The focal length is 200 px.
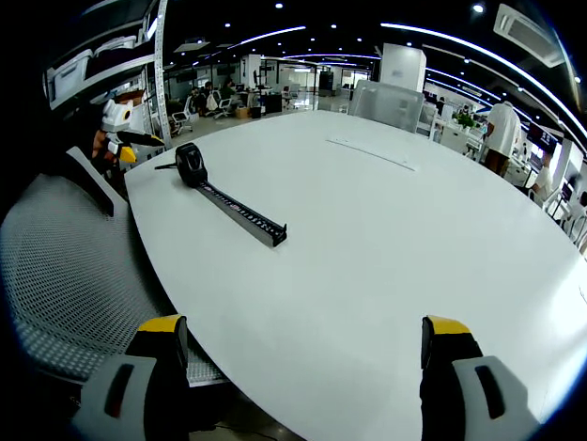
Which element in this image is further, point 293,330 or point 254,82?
point 254,82

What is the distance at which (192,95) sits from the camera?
4209mm

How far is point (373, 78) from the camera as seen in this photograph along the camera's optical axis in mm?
4180

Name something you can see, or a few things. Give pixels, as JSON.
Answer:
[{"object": "grey mesh chair seat", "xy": [67, 268]}]

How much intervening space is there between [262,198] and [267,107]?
4.91 m

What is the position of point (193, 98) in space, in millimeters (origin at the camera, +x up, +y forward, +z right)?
(3353, 4197, -2755)

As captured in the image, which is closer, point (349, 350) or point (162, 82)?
point (349, 350)

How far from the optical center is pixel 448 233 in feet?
0.92

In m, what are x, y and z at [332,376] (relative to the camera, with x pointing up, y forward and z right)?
(-0.139, 0.135, 0.034)

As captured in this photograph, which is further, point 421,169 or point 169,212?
point 421,169

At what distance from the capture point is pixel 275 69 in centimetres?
494.0

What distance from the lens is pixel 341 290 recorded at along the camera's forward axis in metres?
0.21

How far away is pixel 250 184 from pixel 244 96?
5001mm

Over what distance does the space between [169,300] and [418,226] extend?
38.8 centimetres

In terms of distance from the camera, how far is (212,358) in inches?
5.70

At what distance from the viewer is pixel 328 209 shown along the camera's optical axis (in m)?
0.32

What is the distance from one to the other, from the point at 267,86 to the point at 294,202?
5490 mm

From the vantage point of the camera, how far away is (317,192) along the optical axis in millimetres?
363
